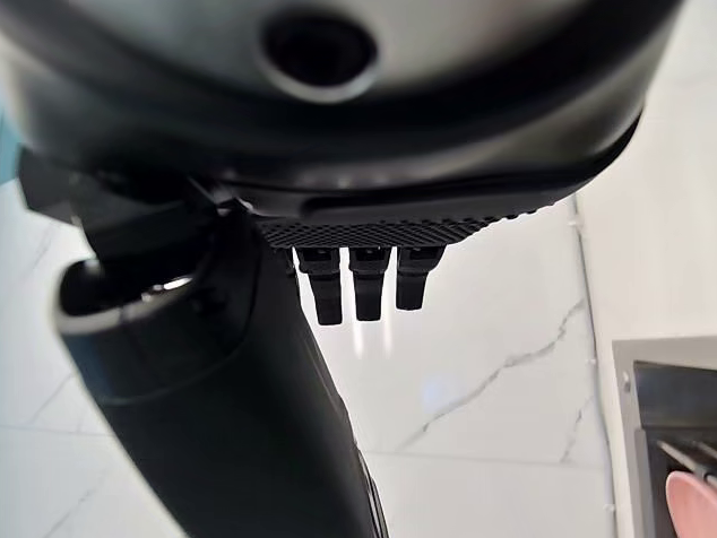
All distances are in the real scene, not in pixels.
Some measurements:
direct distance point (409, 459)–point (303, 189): 0.526 metres
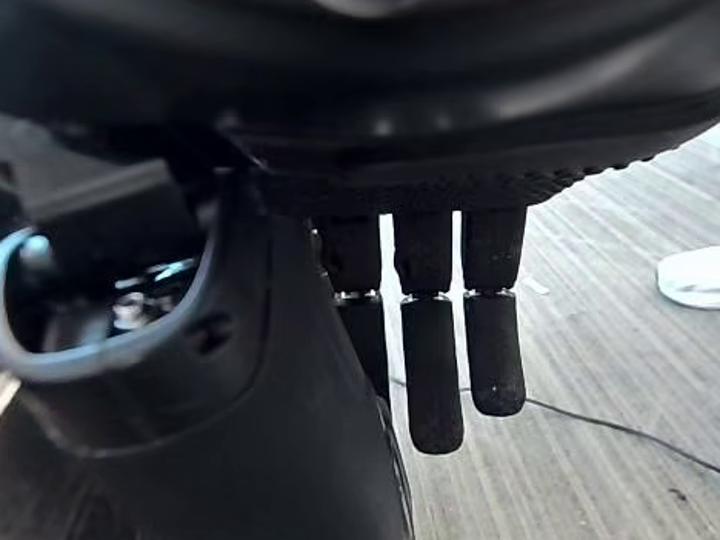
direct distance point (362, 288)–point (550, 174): 0.074 metres
